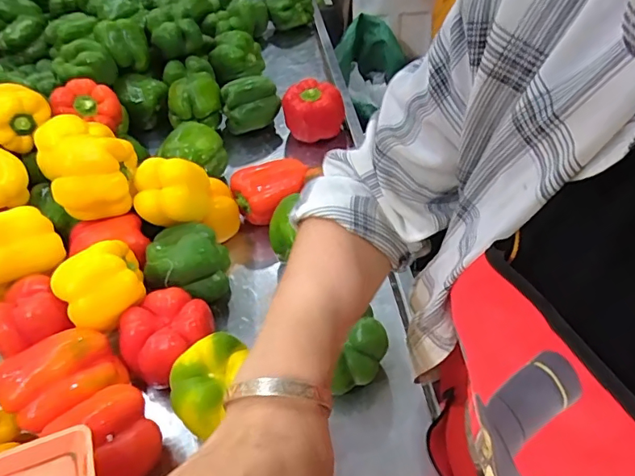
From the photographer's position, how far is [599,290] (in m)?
0.207

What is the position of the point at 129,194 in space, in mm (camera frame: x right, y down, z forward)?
(-218, -50, 579)

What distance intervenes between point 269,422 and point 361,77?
3.857ft

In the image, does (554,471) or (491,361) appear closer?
(554,471)

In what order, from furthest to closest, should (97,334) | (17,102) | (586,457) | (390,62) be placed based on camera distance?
1. (390,62)
2. (17,102)
3. (97,334)
4. (586,457)

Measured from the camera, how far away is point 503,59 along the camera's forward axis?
0.236 metres

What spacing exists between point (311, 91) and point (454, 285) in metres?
0.582

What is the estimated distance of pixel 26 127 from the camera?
25.25 inches

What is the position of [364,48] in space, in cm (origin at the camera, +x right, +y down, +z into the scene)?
(11.9, -47.8, 125.2)

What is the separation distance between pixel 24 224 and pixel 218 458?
1.470ft

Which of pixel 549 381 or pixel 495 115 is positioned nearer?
pixel 549 381

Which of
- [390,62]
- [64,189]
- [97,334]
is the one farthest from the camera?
[390,62]

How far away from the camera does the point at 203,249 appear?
570 millimetres

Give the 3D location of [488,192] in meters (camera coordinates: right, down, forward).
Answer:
(0.093, -0.025, 0.268)

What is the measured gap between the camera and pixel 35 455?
377 millimetres

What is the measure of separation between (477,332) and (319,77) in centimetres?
79.3

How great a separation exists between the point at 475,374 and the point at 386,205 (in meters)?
0.126

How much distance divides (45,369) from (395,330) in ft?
1.179

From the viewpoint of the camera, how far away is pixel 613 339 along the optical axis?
0.200 metres

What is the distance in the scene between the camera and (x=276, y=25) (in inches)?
41.15

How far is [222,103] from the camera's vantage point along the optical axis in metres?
0.836

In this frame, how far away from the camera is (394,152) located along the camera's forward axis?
0.319 meters

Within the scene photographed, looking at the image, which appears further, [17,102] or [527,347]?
[17,102]
